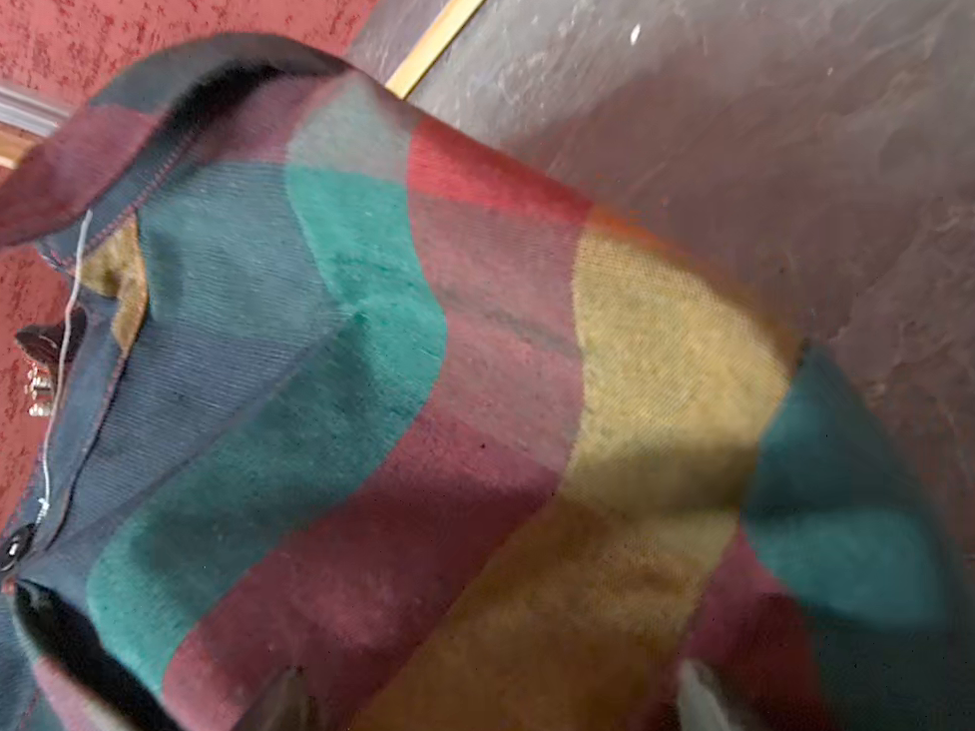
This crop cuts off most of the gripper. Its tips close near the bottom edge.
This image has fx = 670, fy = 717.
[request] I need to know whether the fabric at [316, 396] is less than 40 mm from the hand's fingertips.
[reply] no
